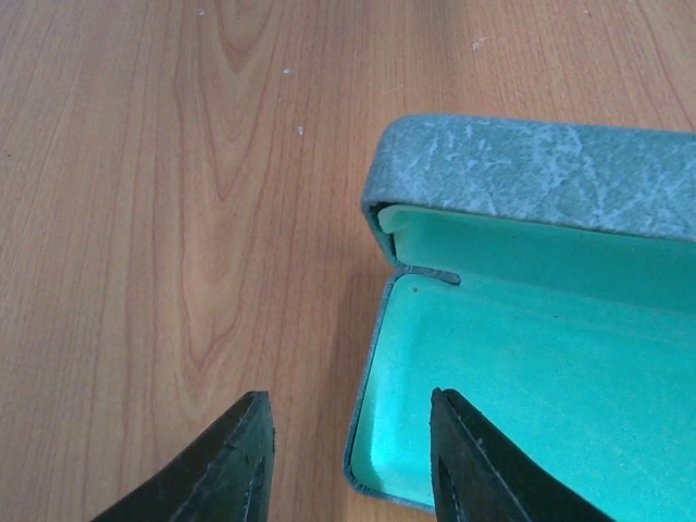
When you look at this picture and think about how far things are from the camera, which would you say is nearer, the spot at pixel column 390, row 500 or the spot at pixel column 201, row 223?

the spot at pixel column 390, row 500

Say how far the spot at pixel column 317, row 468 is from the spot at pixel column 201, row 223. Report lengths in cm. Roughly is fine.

10 cm

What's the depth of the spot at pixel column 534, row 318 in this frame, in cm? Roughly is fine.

13 cm

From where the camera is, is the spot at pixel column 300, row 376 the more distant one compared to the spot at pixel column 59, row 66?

no

